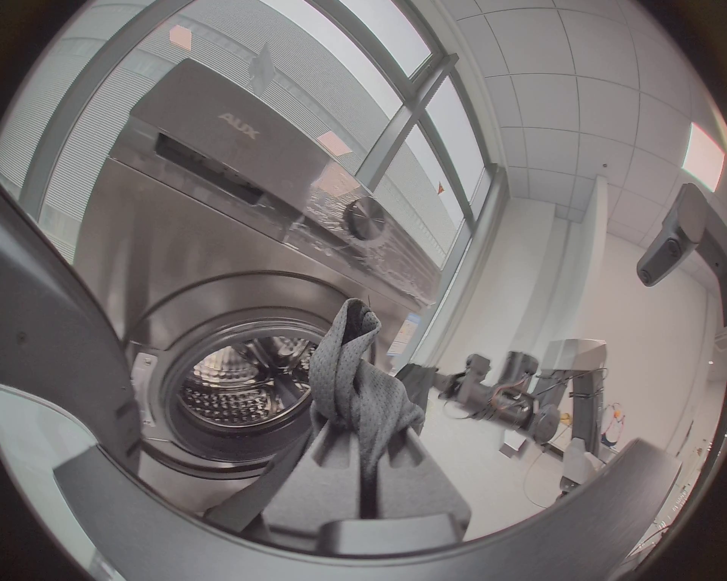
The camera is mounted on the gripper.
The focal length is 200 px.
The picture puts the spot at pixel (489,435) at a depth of 4.6 ft.
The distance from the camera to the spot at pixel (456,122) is 4.6 ft.
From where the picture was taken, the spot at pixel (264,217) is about 0.6 ft away.
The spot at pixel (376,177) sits 3.2 ft from the camera.
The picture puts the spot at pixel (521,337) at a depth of 6.3 ft.
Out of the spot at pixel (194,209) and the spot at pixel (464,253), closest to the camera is the spot at pixel (194,209).
